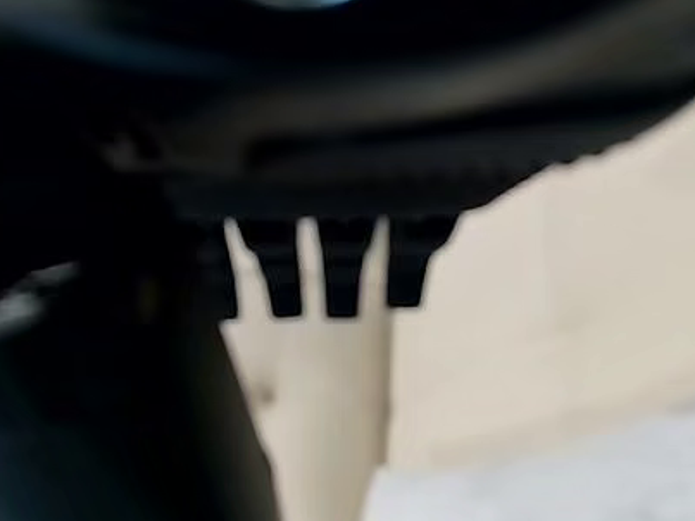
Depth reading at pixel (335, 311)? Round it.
Maybe 14 cm.
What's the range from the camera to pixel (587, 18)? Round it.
The depth is 5 cm.
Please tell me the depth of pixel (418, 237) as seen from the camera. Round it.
Maybe 12 cm.
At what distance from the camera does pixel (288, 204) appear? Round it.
That's 7 cm.
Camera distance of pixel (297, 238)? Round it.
It's roughly 11 cm from the lens.
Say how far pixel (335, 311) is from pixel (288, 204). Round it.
It comes to 7 cm.
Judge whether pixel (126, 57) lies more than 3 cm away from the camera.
yes
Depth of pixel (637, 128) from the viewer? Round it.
Close to 6 cm.
